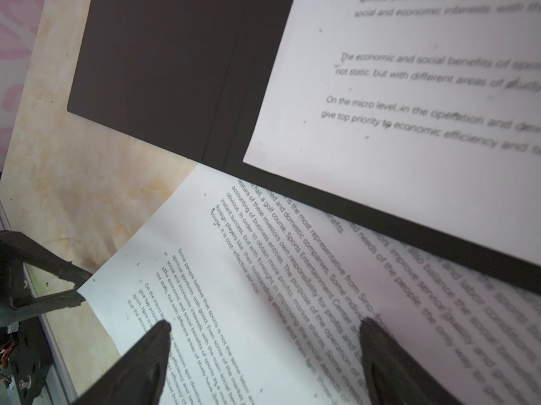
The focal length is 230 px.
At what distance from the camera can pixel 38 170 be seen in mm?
293

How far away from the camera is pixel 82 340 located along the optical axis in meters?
0.211

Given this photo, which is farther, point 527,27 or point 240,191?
point 240,191

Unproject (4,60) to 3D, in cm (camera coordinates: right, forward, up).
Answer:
(-45.9, 37.8, 23.0)

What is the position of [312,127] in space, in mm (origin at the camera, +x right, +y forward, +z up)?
(20, 112, 34)

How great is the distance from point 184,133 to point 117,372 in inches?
5.20

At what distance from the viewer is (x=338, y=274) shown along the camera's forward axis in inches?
4.16

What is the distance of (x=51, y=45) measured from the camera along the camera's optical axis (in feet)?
0.982

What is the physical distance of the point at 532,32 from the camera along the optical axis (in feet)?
0.260

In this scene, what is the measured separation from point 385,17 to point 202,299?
6.64 inches

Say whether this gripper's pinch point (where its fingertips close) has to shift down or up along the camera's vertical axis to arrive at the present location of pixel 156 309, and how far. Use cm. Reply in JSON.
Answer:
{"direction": "down", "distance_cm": 2.3}

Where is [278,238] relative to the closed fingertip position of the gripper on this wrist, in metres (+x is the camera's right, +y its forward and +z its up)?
(0.008, 0.027, 0.033)

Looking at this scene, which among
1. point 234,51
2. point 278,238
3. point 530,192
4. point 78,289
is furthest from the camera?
point 78,289

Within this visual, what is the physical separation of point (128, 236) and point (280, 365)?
15.2 cm

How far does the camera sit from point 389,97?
9.7cm

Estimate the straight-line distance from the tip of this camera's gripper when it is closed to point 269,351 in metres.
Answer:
0.034

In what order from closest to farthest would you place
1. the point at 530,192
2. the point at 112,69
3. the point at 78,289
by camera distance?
the point at 530,192 < the point at 78,289 < the point at 112,69

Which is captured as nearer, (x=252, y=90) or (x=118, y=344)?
(x=252, y=90)

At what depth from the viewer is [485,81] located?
0.275 feet

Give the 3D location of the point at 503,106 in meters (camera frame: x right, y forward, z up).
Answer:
(0.080, 0.081, 0.031)

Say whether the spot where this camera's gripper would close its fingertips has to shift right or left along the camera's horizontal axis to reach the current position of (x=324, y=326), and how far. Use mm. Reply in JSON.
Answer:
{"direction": "right", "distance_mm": 29}

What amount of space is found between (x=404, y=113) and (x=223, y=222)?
0.105 m

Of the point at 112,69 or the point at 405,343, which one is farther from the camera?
the point at 112,69

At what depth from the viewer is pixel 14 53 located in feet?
1.255

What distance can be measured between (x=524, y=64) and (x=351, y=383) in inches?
5.10

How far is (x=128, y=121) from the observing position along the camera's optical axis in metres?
0.193

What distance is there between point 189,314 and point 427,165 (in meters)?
0.152
